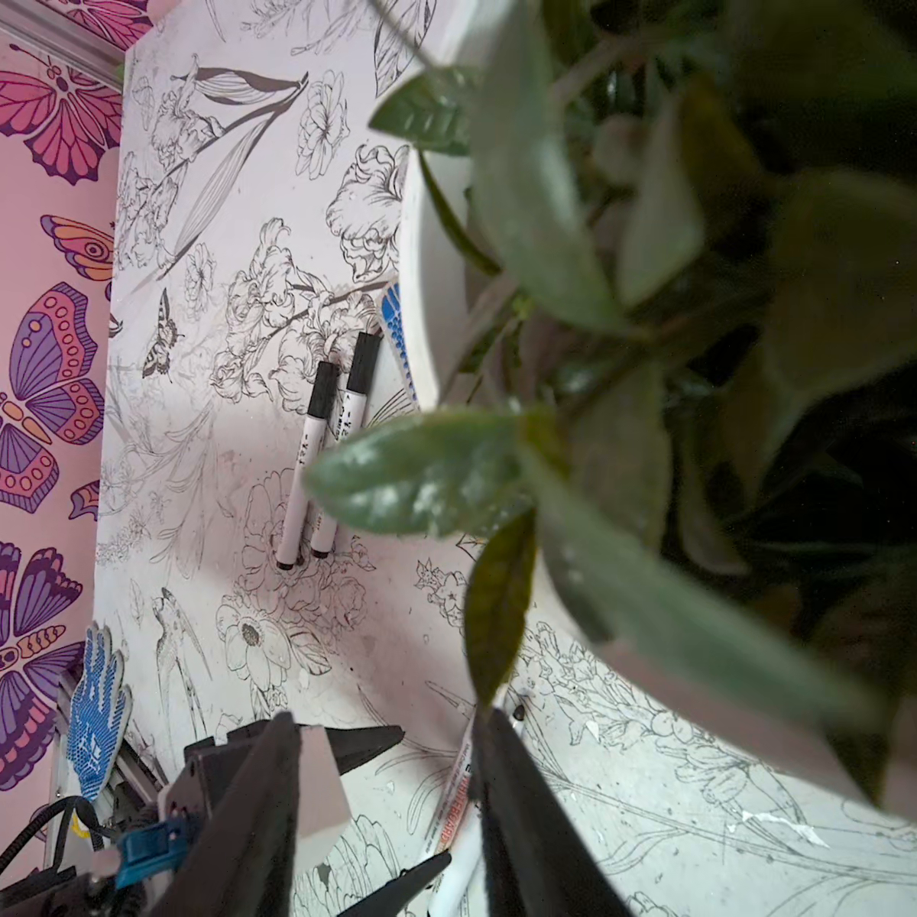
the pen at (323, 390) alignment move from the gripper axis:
Left 35 mm, down 33 mm
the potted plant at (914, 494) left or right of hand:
Right
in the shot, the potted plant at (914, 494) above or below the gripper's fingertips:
Above
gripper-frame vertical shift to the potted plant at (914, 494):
Up 51 mm
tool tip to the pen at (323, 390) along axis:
254 mm
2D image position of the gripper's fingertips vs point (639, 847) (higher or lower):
Higher
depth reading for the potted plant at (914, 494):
69 mm
